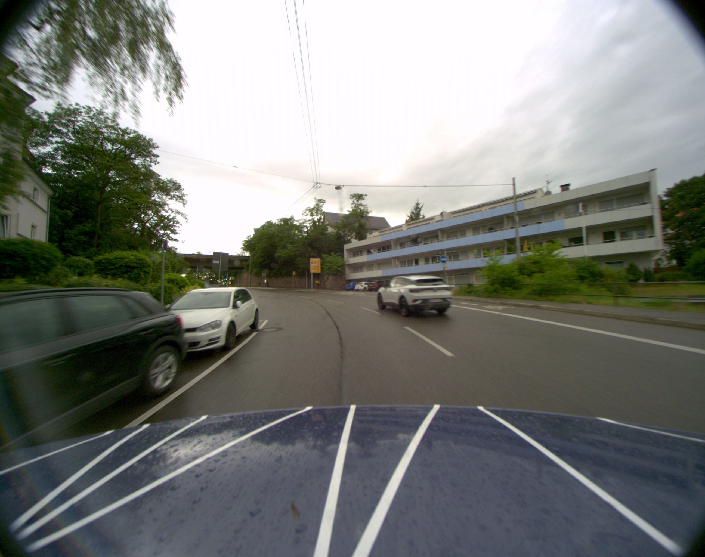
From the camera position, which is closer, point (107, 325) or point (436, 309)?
point (107, 325)

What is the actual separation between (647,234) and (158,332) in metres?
33.0

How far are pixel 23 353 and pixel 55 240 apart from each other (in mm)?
31726

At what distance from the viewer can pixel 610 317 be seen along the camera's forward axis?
7532 mm

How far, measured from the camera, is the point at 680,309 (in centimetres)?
764

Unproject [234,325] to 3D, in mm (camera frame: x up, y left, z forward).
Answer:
(-1101, 2994, 6201)

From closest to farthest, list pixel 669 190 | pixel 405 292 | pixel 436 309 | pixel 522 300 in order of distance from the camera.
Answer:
pixel 436 309
pixel 405 292
pixel 522 300
pixel 669 190

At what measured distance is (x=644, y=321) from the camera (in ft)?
22.4

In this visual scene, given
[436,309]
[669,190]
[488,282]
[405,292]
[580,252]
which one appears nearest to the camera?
[436,309]

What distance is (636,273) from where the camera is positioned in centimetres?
1965

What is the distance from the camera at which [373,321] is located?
9660mm

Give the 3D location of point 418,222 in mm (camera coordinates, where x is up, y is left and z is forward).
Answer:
(9304, -10281, 39436)

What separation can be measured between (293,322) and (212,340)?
4974mm

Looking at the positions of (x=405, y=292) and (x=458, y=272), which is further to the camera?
(x=458, y=272)

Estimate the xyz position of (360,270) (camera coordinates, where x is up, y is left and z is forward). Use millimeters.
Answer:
(2029, -1195, 45052)

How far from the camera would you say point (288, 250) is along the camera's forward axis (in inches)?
1794

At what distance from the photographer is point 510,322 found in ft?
26.8

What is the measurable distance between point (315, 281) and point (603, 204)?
3850 centimetres

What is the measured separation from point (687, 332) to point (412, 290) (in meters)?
6.61

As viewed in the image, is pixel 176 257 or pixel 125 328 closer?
pixel 125 328

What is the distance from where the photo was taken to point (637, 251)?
2029 centimetres

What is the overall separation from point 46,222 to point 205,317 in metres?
27.8

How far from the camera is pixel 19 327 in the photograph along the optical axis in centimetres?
229
